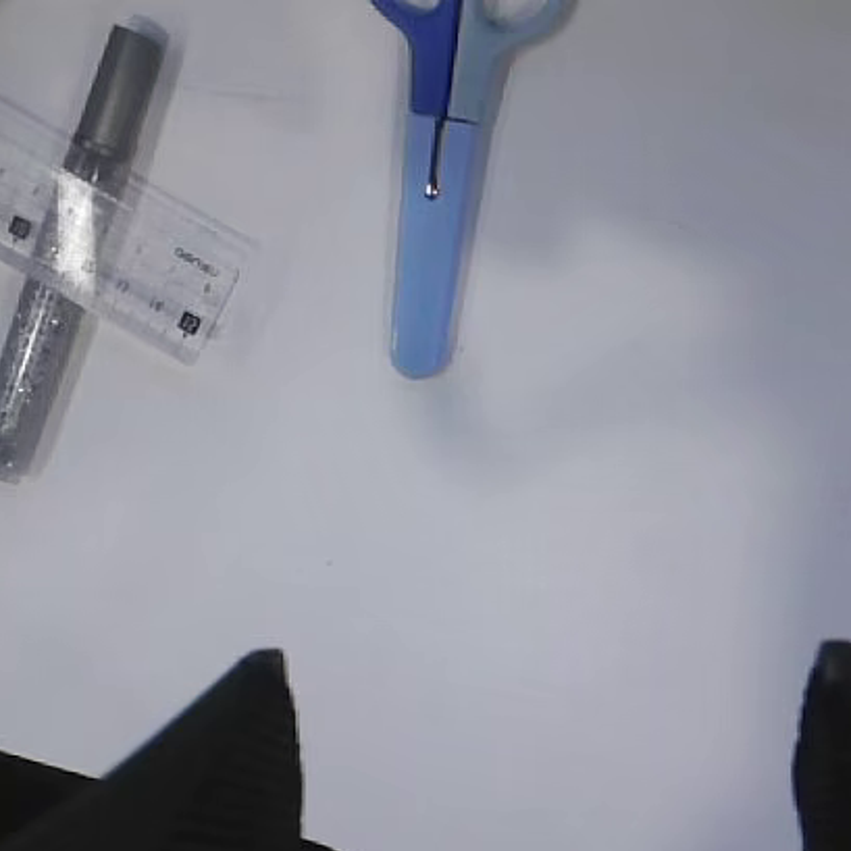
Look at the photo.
**how far the blue scissors @ (442,169) from gripper fingers
Use centimeters.**
18.3 cm.

